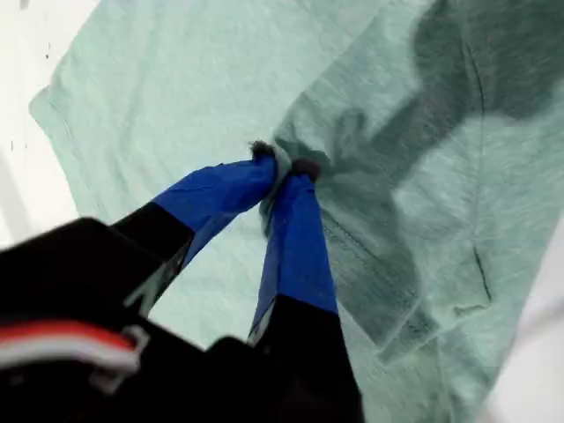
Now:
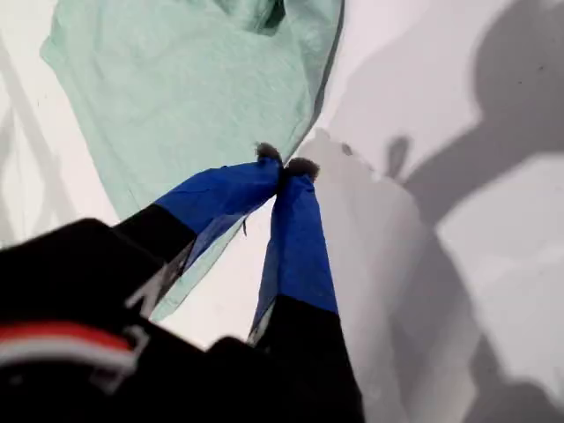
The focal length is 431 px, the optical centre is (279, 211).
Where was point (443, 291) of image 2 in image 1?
out of view
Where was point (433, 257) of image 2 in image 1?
out of view
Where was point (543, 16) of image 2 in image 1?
out of view
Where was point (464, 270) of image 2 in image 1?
out of view
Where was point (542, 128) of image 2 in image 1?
out of view
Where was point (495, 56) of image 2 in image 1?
out of view
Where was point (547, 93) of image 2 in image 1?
out of view
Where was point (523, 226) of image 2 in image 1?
out of view
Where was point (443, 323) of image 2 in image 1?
out of view
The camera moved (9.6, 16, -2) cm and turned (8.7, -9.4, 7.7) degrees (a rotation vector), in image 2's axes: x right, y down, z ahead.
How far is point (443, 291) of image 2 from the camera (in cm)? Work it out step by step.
In image 1: out of view, so can't triangulate
Depth by eye ≈ 17.2 cm
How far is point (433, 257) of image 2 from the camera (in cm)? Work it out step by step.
In image 1: out of view, so can't triangulate
Depth by eye ≈ 17.4 cm
